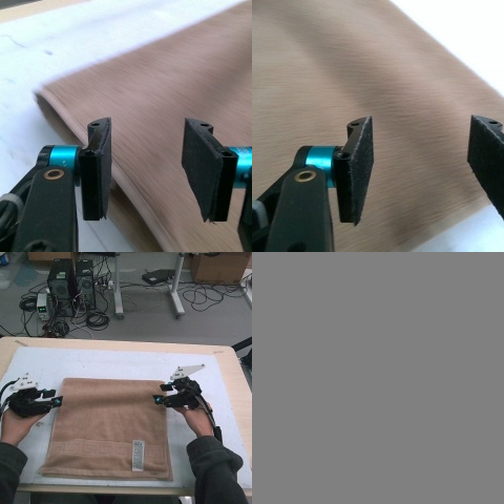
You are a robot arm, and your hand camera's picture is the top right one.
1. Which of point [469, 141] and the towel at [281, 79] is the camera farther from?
The towel at [281, 79].
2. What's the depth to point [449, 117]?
18.6 centimetres.
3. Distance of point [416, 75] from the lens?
21.5 centimetres.
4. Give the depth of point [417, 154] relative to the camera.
17.1 centimetres.
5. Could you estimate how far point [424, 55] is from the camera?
22.8 centimetres.
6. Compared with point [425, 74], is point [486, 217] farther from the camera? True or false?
False.
